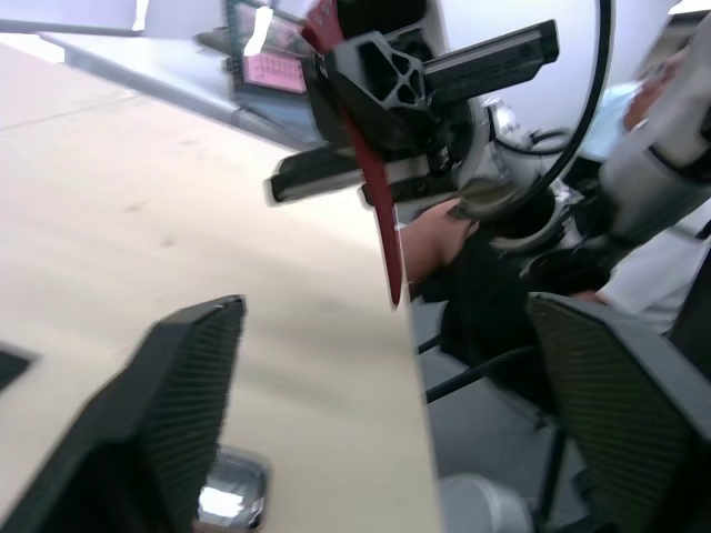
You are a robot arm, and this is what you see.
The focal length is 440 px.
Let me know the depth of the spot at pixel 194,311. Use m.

0.083 m

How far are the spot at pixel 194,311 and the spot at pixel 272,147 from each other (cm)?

66.8 cm

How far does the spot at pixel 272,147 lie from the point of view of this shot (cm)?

71.1 cm

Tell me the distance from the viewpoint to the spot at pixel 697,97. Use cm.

24.9 cm

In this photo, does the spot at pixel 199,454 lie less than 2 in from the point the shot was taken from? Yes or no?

no

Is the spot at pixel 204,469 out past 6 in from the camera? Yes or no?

no

